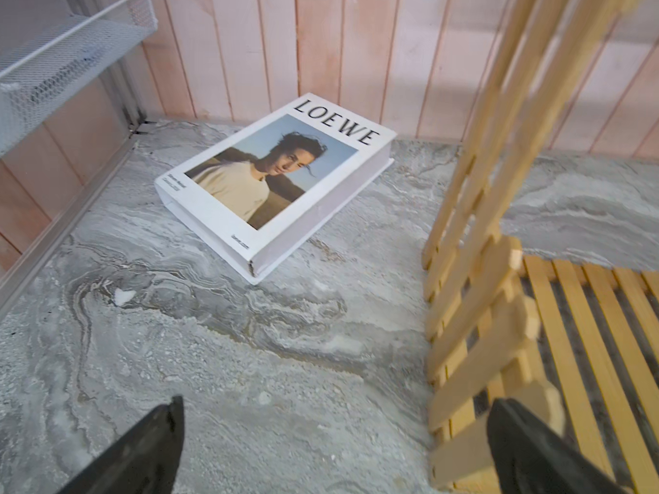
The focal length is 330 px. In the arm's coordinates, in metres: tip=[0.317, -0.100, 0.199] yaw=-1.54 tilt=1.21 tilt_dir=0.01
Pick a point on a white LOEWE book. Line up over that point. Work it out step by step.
White LOEWE book: at (264, 186)
Where the gripper would land: (327, 490)
Error right in the picture ≈ -0.075 m
Error up in the picture ≈ 0.258 m
Picture right, in the arm's axes = (cos(yaw), sin(yaw)) = (cos(-1.54), sin(-1.54)) = (0.031, -1.000)
Picture up, in the arm's axes = (-sin(yaw), cos(yaw)) = (1.000, 0.031)
Move = error right × picture right + error up × picture up = -0.075 × (0.031, -1.000) + 0.258 × (1.000, 0.031) = (0.256, 0.083) m
Target = tip + move = (0.317, -0.100) + (0.256, 0.083) = (0.573, -0.017) m
Length of the move = √(0.256² + 0.083²) = 0.269 m
Lined up before moving (within 0.02 m)? 0.269 ≥ 0.02, so no
